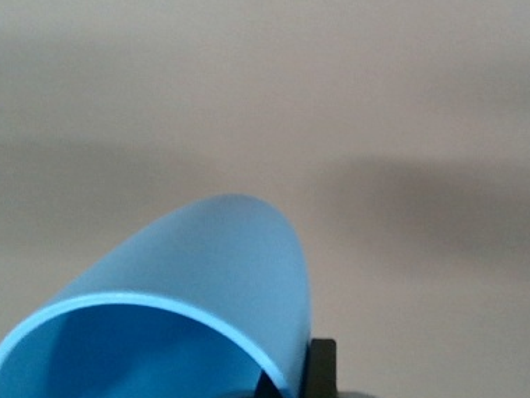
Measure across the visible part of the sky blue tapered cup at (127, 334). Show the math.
Actual size ≈ 6.6 cm
Opposite edges: (23, 322), (304, 355)
Size in pixels = √((304 − 23)² + (355 − 322)²) = 283 px
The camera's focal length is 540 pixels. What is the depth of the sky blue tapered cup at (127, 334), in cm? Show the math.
Distance from the camera = focal length × actual size / size in pixels = 540 × 6.6 / 283 = 12.6 cm
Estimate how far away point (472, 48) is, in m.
0.33
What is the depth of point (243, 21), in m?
0.33
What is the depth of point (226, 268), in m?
0.14
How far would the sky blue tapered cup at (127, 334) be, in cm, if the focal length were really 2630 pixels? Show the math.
Distance from the camera = focal length × actual size / size in pixels = 2630 × 6.6 / 283 = 61.3 cm
